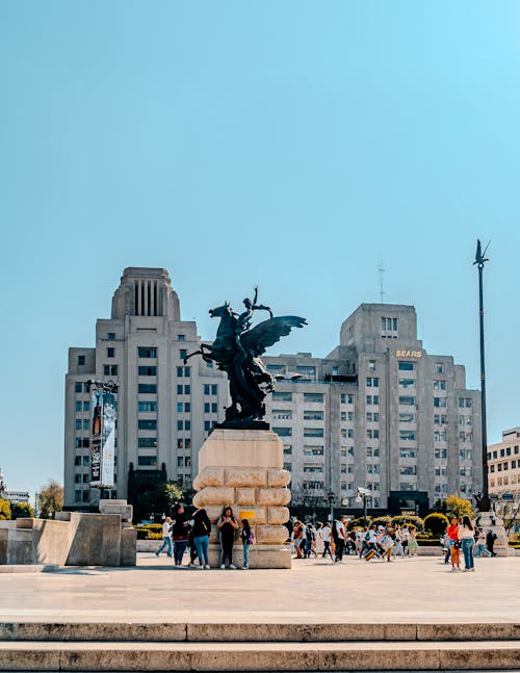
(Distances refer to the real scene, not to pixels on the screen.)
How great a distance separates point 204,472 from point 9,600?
35.6 feet

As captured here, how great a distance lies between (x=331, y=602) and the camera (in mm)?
11773

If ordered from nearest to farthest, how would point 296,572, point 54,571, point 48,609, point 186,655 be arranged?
1. point 186,655
2. point 48,609
3. point 54,571
4. point 296,572

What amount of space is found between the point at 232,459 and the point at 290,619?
12.2 metres

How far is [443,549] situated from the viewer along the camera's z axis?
35.8 m

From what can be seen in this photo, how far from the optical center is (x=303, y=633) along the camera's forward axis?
9.11 metres

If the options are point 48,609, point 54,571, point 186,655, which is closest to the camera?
point 186,655

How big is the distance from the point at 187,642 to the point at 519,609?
4.52 meters

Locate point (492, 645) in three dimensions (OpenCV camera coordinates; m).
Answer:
(2.29, 3.04, 9.06)

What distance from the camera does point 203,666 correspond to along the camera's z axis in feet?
27.8

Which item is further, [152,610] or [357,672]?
[152,610]

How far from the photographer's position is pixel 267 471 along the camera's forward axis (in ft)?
71.4

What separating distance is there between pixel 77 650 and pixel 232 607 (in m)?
2.76

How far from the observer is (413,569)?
2486 centimetres

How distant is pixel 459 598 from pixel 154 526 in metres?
40.0

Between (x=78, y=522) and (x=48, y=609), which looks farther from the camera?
(x=78, y=522)

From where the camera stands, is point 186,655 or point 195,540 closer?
point 186,655

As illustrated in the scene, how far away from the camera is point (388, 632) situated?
363 inches

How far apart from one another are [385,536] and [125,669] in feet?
83.6

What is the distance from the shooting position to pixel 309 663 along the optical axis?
338 inches

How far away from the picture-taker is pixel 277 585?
1535 centimetres

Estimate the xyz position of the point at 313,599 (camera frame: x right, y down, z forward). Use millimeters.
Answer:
(711, 3491, 12211)

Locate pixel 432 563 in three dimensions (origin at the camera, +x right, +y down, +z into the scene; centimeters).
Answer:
(565, 744, 3019)
